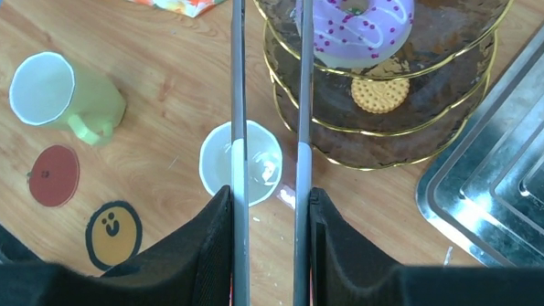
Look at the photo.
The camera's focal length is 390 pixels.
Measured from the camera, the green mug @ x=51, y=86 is 471 mm away.
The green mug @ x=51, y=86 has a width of 74 mm.
